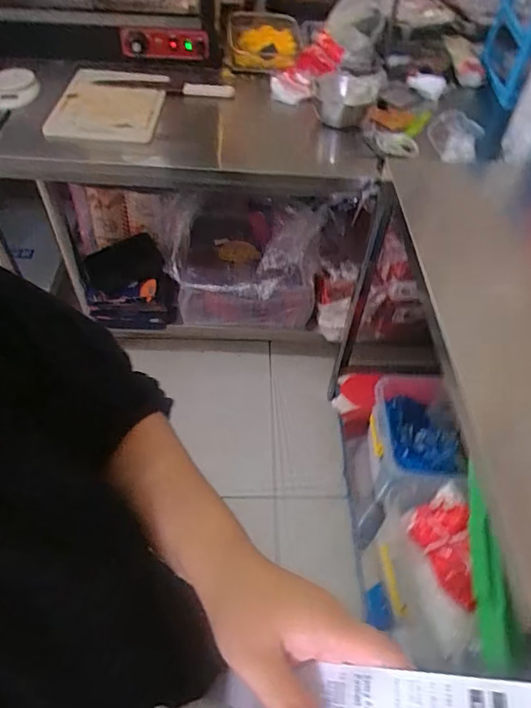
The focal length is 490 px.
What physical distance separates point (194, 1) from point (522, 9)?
0.897 meters

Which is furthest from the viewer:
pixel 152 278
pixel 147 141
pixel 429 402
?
pixel 152 278

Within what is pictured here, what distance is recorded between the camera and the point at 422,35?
1.504m

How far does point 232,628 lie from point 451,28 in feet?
6.087

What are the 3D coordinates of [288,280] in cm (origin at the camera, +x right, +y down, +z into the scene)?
(6.9, -22.2, 148.4)

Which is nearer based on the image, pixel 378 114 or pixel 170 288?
pixel 378 114

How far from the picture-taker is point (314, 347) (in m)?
1.750

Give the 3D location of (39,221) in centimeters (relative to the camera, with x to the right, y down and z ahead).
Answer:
(-55.8, -32.7, 121.9)

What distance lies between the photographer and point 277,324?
165.8 centimetres

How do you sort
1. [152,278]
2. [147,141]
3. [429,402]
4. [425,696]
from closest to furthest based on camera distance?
[425,696] < [147,141] < [429,402] < [152,278]

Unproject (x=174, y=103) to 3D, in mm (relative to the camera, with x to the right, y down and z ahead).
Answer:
(-250, -684, 1353)

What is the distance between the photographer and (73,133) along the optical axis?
1.162 metres

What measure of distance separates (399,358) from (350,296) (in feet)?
0.977

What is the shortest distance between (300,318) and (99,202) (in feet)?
2.359

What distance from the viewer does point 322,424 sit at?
1.576m

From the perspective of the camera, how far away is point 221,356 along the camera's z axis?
5.913 ft

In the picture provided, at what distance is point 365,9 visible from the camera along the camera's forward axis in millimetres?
1571

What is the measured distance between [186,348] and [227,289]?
410 millimetres

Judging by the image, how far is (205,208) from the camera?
5.170ft

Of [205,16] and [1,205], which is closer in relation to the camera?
[1,205]

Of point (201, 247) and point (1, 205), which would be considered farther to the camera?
point (201, 247)

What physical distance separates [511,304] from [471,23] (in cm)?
92.0

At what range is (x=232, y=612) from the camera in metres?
0.278
